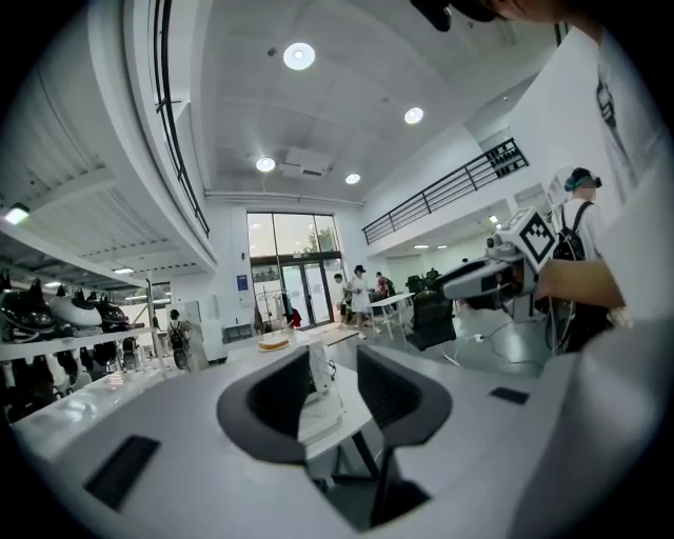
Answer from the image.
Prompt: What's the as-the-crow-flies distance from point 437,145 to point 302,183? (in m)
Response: 4.78m

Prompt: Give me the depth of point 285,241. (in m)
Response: 5.36m

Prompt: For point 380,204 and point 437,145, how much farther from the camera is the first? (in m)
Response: 2.27m

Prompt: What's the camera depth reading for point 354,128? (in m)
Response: 3.78m

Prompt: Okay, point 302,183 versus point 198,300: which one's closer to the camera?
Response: Point 198,300

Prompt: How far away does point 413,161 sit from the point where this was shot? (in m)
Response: 4.61m

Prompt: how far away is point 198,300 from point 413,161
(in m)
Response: 7.83m

